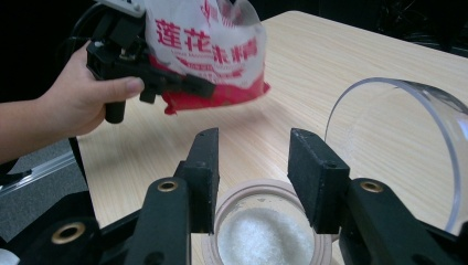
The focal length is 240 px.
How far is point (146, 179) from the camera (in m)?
0.307
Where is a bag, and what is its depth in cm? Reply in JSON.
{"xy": [205, 34], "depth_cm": 23.4}
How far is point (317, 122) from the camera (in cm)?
33.9
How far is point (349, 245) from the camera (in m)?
0.070
